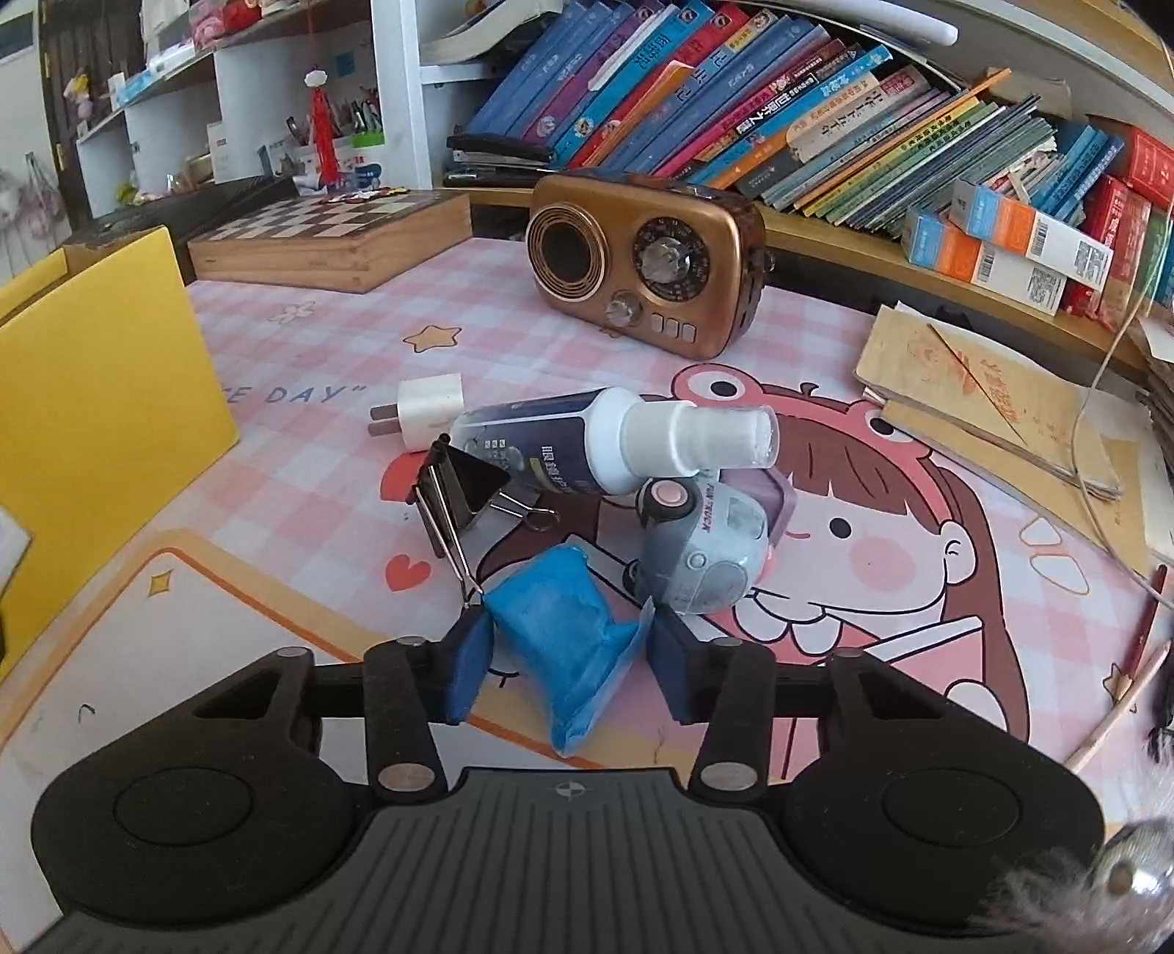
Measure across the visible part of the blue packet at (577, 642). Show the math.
True span ≈ 3.8 cm
Endpoints: (522, 670), (653, 605)
Span in the image = √((653 − 522)² + (670 − 605)²) = 146 px
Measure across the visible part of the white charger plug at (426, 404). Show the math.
True span ≈ 3.6 cm
Endpoints: (397, 431), (460, 374)
Span in the image = √((460 − 397)² + (431 − 374)²) = 85 px
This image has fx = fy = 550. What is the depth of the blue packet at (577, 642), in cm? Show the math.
Distance from the camera = focal length × true span / span in the image = 550 × 3.8 / 146 = 14.3 cm
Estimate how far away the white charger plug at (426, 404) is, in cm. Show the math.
Distance from the camera = focal length × true span / span in the image = 550 × 3.6 / 85 = 23.3 cm
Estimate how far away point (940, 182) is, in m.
0.319
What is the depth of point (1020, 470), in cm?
20.9
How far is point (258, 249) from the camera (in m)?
0.391
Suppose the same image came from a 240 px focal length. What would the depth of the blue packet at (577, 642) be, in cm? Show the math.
Distance from the camera = focal length × true span / span in the image = 240 × 3.8 / 146 = 6.2 cm
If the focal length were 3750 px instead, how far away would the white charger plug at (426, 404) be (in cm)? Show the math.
Distance from the camera = focal length × true span / span in the image = 3750 × 3.6 / 85 = 158.8 cm
